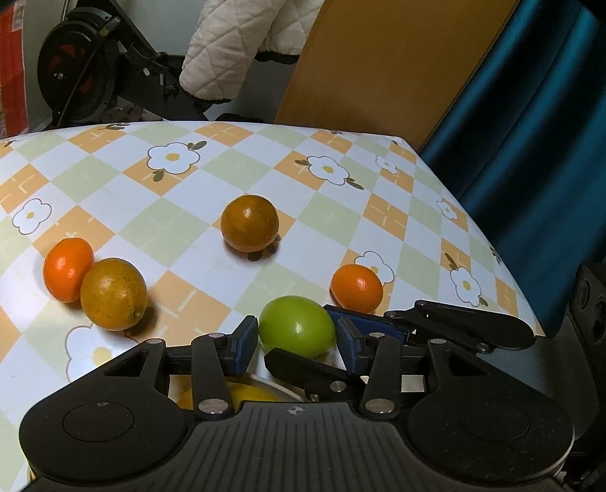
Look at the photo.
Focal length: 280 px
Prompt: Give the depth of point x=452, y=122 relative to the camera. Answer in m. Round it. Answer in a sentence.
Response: Point x=452, y=122 sits 0.47 metres from the camera.

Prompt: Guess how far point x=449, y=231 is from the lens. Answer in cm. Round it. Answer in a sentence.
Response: The camera sees point x=449, y=231 at a depth of 36 centimetres.

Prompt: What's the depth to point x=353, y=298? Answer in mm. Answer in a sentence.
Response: Point x=353, y=298 appears at a camera distance of 205 millimetres.

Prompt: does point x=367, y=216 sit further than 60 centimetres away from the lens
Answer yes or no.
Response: No.

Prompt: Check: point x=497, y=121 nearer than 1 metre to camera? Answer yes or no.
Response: Yes.

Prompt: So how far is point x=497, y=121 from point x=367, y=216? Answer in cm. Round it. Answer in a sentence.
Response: The estimated distance from point x=367, y=216 to point x=497, y=121 is 39 centimetres.

